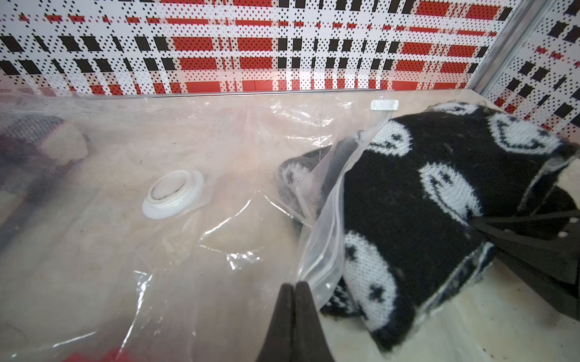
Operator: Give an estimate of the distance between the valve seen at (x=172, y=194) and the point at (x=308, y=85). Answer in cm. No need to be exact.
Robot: About 38 cm.
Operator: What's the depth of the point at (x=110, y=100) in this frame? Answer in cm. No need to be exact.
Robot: About 36 cm.
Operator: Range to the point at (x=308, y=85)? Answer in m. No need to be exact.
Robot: About 0.48 m.
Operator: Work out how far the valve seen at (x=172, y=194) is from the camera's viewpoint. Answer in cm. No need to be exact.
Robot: About 24 cm.
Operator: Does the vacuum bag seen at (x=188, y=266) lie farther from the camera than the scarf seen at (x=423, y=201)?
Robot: Yes.
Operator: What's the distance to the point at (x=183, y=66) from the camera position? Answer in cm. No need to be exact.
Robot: About 41 cm.
